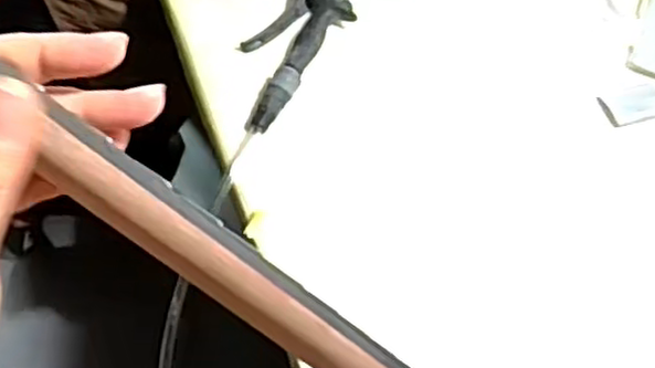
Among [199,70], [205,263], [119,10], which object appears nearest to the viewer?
[205,263]

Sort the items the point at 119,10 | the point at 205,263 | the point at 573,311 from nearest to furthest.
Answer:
the point at 205,263
the point at 119,10
the point at 573,311

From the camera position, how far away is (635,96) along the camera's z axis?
79.7 cm

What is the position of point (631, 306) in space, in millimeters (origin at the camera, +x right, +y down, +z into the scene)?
(385, 155, 1003)

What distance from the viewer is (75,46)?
0.764 ft

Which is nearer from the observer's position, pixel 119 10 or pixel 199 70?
pixel 199 70

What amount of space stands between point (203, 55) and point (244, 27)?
0.193 feet

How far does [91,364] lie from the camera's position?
1.324 meters

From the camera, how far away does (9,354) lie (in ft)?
4.391

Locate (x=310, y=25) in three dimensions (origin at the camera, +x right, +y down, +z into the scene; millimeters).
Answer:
(-18, -168, 824)

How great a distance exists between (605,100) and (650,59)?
8.0cm

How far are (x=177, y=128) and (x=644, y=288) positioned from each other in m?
0.786

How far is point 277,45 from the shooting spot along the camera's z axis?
815mm

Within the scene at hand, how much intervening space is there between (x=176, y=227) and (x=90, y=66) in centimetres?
5.6

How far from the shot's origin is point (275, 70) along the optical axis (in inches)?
31.25

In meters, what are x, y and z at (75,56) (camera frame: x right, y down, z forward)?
(-0.076, -0.038, 0.233)

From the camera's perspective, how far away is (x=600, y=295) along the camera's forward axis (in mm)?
1055

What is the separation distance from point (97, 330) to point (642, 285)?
0.860m

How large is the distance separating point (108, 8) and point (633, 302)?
0.756m

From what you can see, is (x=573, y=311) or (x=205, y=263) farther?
(x=573, y=311)

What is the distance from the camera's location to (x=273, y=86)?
0.775 meters

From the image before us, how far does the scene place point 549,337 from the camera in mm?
1146
